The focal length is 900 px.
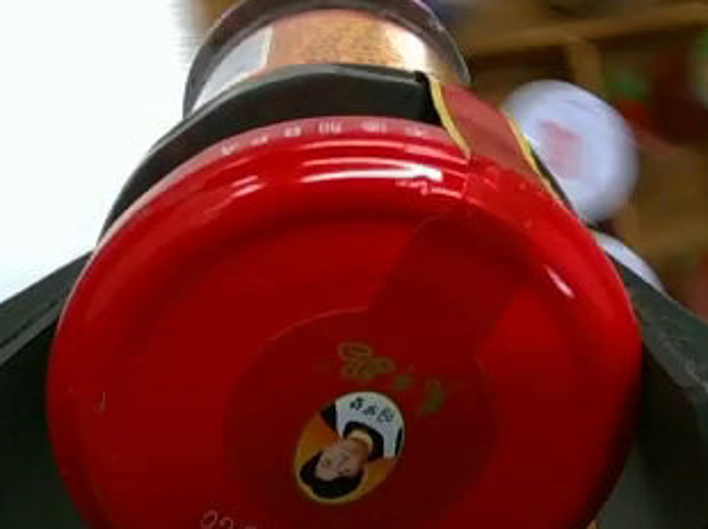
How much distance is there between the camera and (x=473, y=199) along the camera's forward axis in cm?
8.8

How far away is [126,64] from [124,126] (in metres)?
0.032

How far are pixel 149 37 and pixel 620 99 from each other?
246 millimetres

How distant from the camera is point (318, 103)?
0.109 meters

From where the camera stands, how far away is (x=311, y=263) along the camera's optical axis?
0.089 meters

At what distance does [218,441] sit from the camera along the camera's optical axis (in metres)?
0.097

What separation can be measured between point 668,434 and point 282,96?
0.195ft

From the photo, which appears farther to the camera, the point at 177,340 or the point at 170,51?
the point at 170,51

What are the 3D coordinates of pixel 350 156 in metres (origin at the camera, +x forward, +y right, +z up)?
(0.087, 0.000, 0.011)

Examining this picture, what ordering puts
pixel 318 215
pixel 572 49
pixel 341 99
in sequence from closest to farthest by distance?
pixel 318 215, pixel 341 99, pixel 572 49

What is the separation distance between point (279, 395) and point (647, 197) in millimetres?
418

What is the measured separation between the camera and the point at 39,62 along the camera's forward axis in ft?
1.472

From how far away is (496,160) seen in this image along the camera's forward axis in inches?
3.70

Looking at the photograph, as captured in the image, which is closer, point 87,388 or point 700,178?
point 87,388

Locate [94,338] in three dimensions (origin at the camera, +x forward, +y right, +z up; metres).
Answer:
(0.093, -0.026, -0.007)

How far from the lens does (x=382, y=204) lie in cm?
8.7

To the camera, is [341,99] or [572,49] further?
[572,49]

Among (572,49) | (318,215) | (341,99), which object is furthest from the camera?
(572,49)

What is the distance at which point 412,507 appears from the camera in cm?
10.2

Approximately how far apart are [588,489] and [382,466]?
2.4 cm

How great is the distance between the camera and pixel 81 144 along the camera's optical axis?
17.81 inches

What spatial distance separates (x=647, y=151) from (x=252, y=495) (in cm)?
39.2

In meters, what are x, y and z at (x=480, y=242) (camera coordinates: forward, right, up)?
(0.089, 0.013, 0.002)
